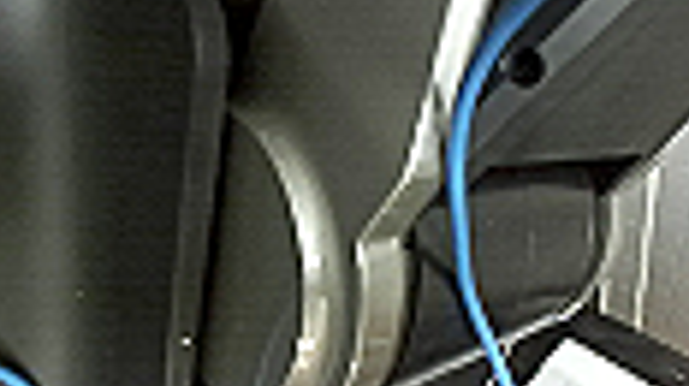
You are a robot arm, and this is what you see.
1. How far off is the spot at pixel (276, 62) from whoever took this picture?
15 centimetres
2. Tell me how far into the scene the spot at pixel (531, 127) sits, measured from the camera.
14 centimetres
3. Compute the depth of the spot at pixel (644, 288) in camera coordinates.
146 centimetres
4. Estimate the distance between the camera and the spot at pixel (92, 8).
16 centimetres
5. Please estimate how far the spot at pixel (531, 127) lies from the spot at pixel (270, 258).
8 centimetres
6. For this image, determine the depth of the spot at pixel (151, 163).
16 centimetres
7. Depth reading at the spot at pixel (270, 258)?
16 centimetres
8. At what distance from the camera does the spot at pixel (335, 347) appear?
15 centimetres
